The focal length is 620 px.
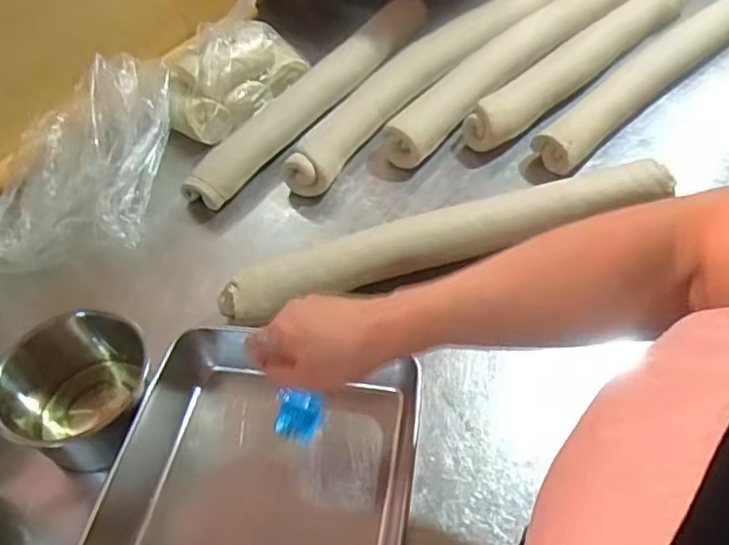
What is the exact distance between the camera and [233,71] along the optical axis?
0.808 meters

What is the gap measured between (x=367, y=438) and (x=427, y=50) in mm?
580

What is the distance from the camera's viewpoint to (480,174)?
31.19 inches

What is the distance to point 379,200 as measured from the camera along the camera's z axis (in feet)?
2.501

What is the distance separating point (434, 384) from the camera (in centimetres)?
59.4

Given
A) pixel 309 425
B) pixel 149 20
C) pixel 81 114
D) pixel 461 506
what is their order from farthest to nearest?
pixel 149 20 → pixel 81 114 → pixel 309 425 → pixel 461 506

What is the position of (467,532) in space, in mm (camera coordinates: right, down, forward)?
(85, 215, 515)

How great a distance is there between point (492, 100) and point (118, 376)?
54.2 cm

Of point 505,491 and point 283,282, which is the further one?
point 283,282

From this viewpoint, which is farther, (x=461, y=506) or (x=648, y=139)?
(x=648, y=139)

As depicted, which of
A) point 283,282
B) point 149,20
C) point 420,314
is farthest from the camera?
point 149,20

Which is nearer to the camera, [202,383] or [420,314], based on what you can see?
[420,314]

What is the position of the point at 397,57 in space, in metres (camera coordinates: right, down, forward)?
(0.047, -0.307, 0.887)

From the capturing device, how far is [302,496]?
21.56 inches

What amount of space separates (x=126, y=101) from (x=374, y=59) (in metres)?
0.342

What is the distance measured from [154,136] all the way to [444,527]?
20.85 inches

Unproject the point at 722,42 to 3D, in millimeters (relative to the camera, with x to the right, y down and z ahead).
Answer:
(537, -345, 931)

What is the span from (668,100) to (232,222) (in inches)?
23.76

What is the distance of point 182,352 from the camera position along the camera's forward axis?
60.6cm

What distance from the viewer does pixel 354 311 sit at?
0.442 metres

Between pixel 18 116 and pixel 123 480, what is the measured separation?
0.653 m

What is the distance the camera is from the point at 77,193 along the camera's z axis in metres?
0.728

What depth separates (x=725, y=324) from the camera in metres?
0.205
